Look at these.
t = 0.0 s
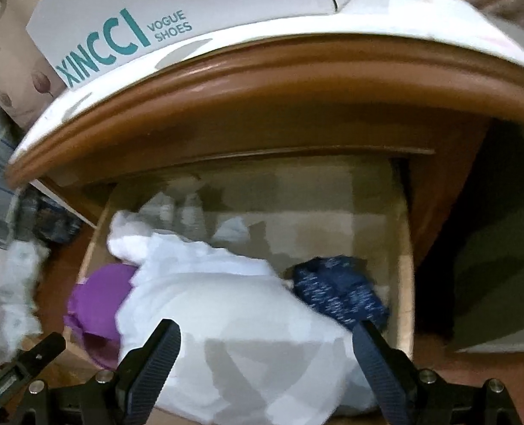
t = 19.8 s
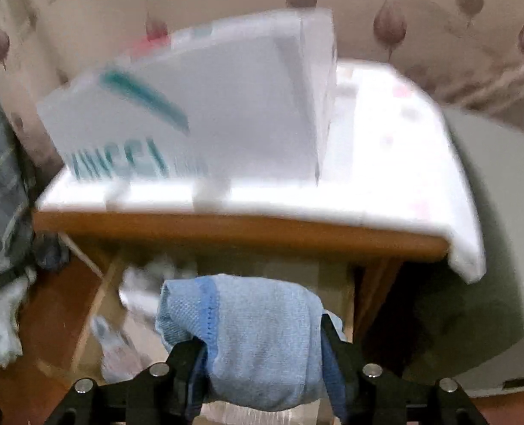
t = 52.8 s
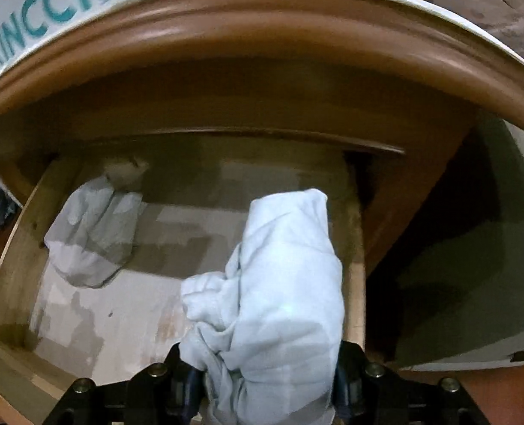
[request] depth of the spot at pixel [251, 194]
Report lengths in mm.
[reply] 258
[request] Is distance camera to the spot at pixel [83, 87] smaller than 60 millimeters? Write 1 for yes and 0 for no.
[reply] 0
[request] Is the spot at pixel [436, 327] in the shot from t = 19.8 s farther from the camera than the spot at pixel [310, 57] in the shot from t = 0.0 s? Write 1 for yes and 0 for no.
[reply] 1
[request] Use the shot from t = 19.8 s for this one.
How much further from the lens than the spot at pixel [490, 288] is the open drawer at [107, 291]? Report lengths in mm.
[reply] 174
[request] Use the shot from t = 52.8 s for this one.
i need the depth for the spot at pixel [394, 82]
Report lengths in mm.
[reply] 102
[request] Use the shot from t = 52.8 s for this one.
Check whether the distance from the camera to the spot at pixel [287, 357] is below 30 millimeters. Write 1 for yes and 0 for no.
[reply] 0
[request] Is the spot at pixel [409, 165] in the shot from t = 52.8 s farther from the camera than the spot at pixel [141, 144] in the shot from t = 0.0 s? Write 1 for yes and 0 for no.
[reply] 0
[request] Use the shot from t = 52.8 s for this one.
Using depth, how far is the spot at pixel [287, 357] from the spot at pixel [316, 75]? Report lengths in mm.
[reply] 118
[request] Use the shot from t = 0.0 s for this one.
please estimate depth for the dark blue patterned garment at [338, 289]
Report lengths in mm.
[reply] 214
